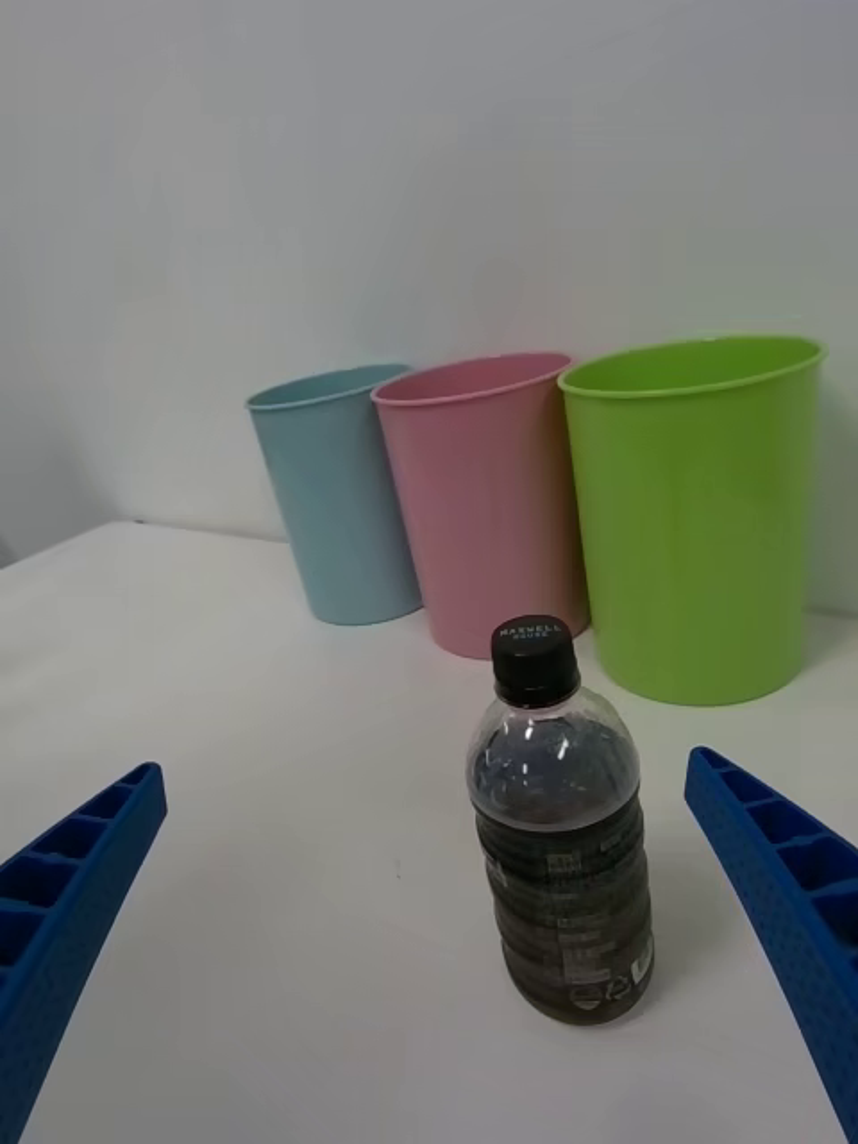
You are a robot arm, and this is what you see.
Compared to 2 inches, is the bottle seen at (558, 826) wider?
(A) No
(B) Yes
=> (B) Yes
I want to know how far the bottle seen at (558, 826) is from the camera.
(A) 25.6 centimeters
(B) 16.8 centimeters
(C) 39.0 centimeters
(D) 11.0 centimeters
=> (A) 25.6 centimeters
